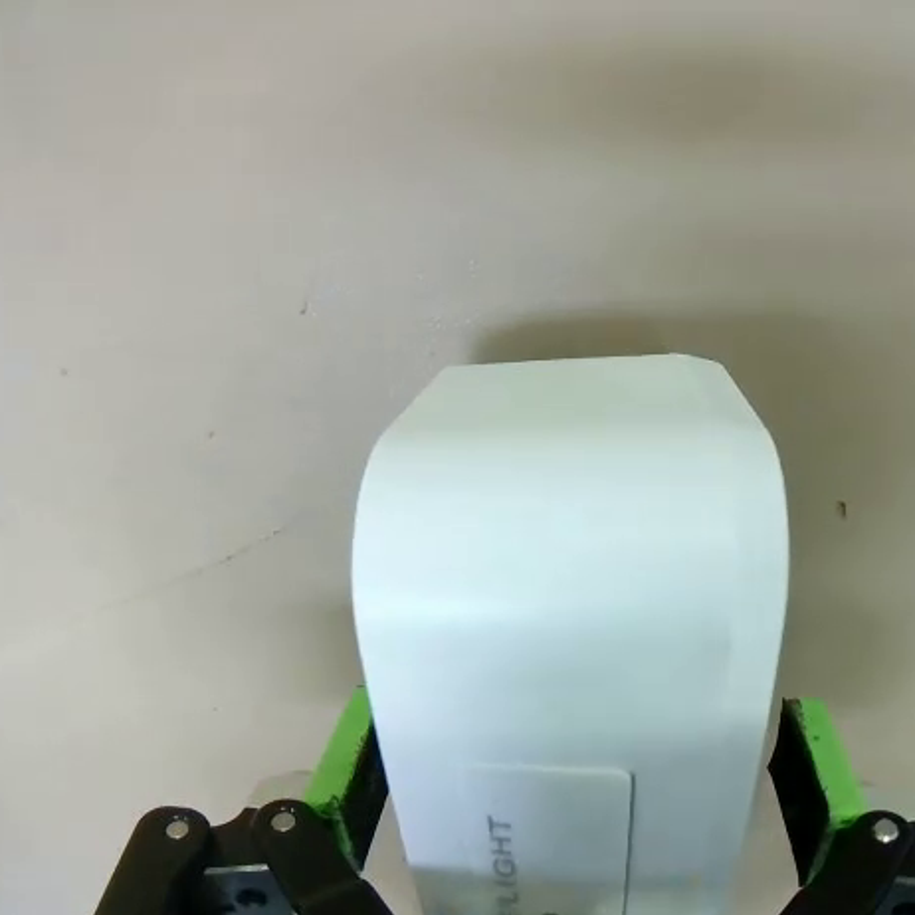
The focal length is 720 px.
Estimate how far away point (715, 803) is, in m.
0.084
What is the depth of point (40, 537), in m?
0.146
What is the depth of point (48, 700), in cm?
16.6
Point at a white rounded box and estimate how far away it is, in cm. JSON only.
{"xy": [573, 595], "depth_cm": 7.5}
